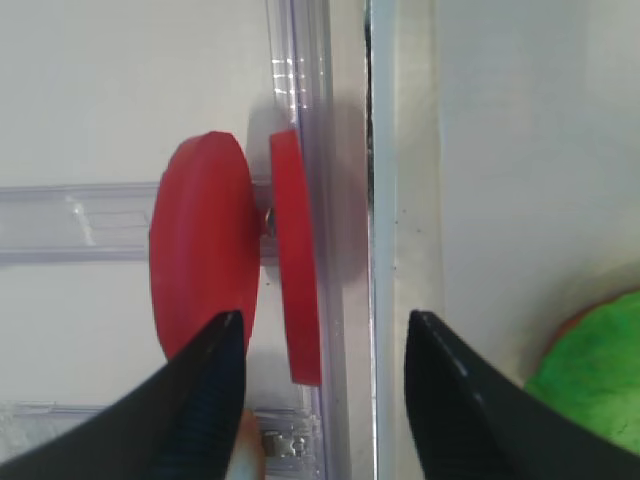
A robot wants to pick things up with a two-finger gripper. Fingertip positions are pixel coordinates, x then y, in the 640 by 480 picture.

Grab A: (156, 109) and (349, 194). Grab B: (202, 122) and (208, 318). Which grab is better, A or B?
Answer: B

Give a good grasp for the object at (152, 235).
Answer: [[122, 192], [296, 285]]

